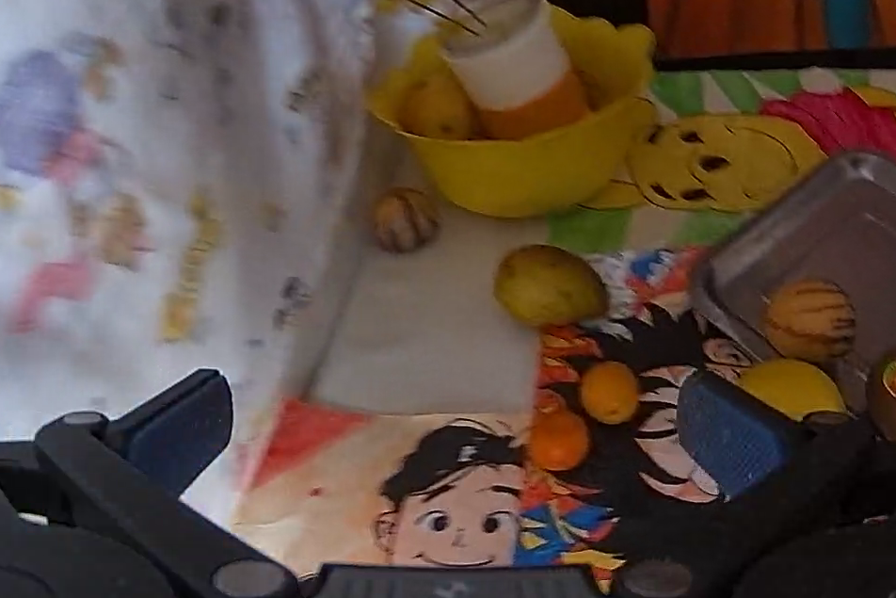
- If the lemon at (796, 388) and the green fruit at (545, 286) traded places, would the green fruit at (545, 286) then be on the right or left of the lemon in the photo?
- right
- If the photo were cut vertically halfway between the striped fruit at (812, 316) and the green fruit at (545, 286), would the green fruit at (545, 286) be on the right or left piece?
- left
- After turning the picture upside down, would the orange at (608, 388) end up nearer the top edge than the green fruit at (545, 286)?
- yes
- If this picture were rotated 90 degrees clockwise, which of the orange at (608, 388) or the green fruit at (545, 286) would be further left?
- the orange
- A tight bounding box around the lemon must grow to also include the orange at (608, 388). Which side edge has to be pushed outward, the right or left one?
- left
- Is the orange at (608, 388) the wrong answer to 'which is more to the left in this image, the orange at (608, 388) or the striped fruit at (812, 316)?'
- no
